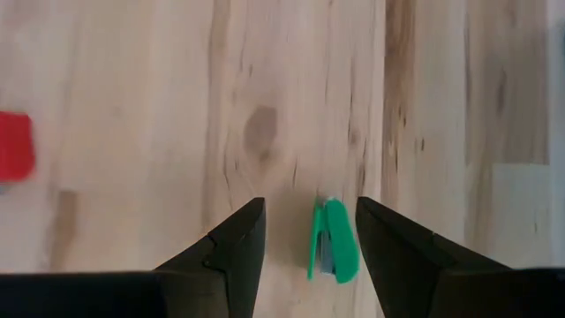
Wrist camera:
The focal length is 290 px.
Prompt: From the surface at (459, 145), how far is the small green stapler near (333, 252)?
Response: The vector from the surface at (459, 145) to the small green stapler near (333, 252) has a length of 90 mm.

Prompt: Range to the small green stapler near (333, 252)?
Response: The distance from the camera to the small green stapler near (333, 252) is 135 mm.

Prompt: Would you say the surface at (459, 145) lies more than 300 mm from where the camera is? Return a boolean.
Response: false

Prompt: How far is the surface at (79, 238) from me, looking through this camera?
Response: The photo places the surface at (79, 238) at a depth of 157 mm.

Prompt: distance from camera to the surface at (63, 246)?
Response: Relative to the camera, the surface at (63, 246) sits at a depth of 157 mm.

